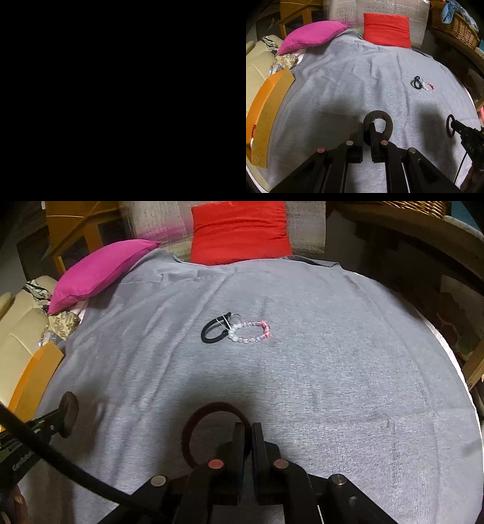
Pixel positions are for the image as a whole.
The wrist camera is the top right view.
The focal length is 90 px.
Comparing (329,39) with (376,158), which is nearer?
(376,158)

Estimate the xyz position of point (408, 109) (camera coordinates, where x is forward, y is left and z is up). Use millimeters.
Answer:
(198, -103, -18)

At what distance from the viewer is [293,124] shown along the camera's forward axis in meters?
0.171

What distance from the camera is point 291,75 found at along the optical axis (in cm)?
26.0

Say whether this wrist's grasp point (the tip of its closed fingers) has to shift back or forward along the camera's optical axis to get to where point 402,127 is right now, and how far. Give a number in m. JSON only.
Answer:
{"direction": "forward", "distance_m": 0.042}

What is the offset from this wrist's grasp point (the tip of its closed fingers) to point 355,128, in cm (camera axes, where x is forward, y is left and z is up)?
(4.5, 1.8, -1.9)

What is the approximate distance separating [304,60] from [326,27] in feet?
0.721

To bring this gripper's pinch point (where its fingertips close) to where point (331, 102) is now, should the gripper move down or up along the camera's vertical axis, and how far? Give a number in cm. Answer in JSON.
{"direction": "up", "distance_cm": 3.4}

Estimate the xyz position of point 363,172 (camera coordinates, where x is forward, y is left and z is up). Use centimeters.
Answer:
(12.3, 0.3, -12.2)

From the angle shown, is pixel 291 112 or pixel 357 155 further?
pixel 291 112

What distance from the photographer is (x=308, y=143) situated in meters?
0.150

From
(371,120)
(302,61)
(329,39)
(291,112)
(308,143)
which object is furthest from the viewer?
(302,61)

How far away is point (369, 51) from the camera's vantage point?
0.408 meters

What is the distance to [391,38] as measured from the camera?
0.555 m

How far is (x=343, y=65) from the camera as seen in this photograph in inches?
12.62

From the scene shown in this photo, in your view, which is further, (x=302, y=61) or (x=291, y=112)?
(x=302, y=61)

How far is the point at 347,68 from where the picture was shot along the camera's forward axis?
0.305m

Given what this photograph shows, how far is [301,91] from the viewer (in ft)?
0.750

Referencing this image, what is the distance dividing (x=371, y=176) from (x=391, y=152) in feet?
0.344

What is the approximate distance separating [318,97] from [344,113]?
0.094 metres

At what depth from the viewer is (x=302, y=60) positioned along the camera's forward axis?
0.392 meters

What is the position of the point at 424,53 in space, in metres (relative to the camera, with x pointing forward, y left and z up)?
(0.739, -0.656, 0.540)

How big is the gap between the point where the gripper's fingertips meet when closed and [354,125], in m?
0.055

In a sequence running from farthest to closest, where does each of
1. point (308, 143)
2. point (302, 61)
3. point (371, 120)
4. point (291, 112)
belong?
1. point (302, 61)
2. point (291, 112)
3. point (308, 143)
4. point (371, 120)

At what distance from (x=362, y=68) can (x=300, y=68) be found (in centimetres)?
31.0

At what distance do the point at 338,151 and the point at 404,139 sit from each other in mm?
139

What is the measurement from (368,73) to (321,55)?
11.76 inches
